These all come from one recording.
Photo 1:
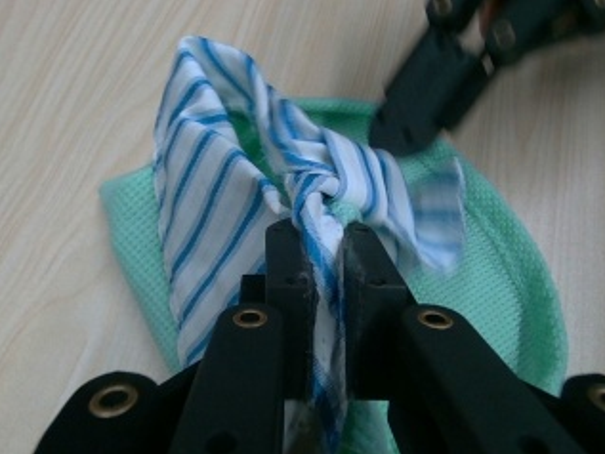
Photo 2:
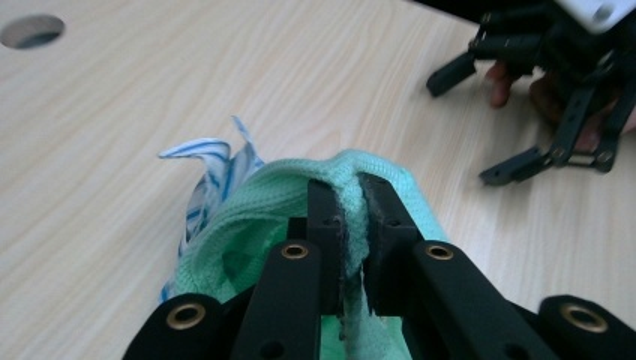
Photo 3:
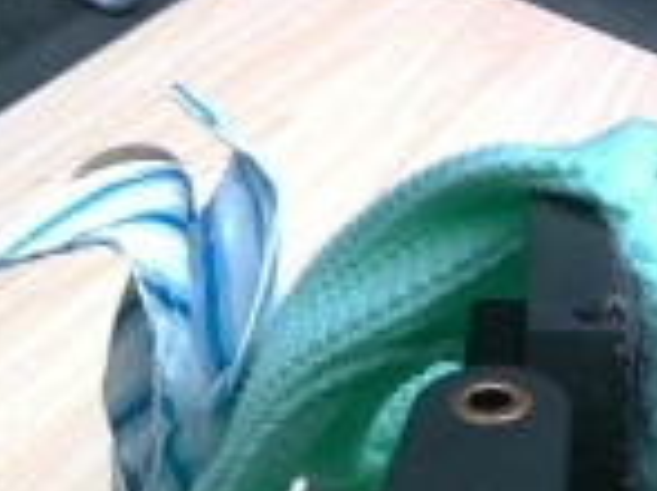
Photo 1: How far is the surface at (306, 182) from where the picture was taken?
Roughly 4.0in.
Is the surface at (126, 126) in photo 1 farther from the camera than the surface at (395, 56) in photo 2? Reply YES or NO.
NO.
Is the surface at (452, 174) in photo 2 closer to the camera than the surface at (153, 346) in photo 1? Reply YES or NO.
NO.
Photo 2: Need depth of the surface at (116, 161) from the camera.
Roughly 8.7in.
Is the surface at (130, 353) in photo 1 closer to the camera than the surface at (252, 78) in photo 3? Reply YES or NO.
YES.
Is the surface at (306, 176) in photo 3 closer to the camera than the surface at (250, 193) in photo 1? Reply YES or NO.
NO.
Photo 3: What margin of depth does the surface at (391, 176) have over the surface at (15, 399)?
Roughly 2.9in.
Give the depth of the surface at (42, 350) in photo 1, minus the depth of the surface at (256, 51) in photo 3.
-15.9in.
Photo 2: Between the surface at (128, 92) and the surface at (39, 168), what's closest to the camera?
The surface at (39, 168).
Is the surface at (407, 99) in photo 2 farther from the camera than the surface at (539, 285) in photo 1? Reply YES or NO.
YES.
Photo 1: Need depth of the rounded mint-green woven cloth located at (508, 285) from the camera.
Roughly 6.8in.
